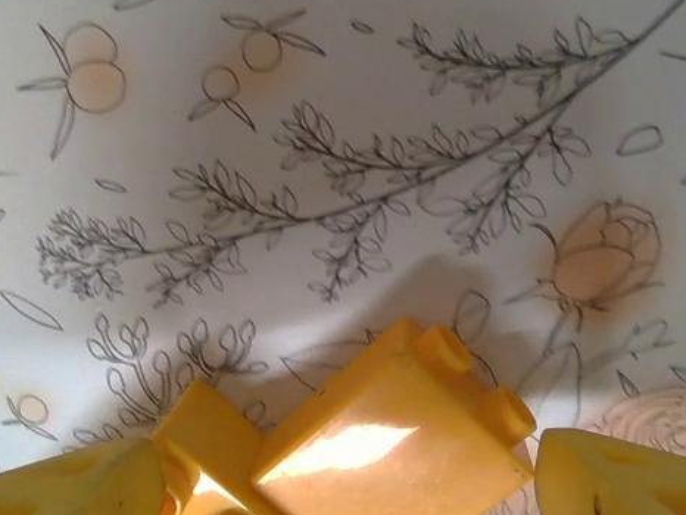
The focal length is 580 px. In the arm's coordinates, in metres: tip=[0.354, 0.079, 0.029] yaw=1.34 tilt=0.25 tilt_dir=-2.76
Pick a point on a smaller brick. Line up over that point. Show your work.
Smaller brick: at (211, 505)
Where the gripper would land: (349, 448)
Gap right in the image ≈ -0.023 m
Gap up in the image ≈ -0.011 m
Image right, in the arm's axes = (cos(yaw), sin(yaw)) = (cos(1.34), sin(1.34)) = (0.229, 0.973)
Image up, in the arm's axes = (-sin(yaw), cos(yaw)) = (-0.973, 0.229)
Move = gap right · image right + gap up · image up = -0.023 · (0.229, 0.973) + (-0.011) · (-0.973, 0.229) = (0.005, -0.025) m
New position = tip + move = (0.354, 0.079) + (0.005, -0.025) = (0.359, 0.054) m
Distance to move = √(0.005² + (-0.025)²) = 0.025 m
Lined up before moving (within 0.02 m)? 0.025 ≥ 0.02, so no
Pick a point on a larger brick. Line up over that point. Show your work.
Larger brick: at (382, 467)
Where the gripper would land: (349, 448)
Gap right in the image ≈ 0.006 m
Gap up in the image ≈ -0.004 m
Image right, in the arm's axes = (cos(yaw), sin(yaw)) = (cos(1.34), sin(1.34)) = (0.229, 0.973)
Image up, in the arm's axes = (-sin(yaw), cos(yaw)) = (-0.973, 0.229)
Move = gap right · image right + gap up · image up = 0.006 · (0.229, 0.973) + (-0.004) · (-0.973, 0.229) = (0.005, 0.005) m
New position = tip + move = (0.354, 0.079) + (0.005, 0.005) = (0.359, 0.084) m
Distance to move = √(0.005² + 0.005²) = 0.007 m
Lined up before moving (within 0.02 m)? 0.007 < 0.02, so yes
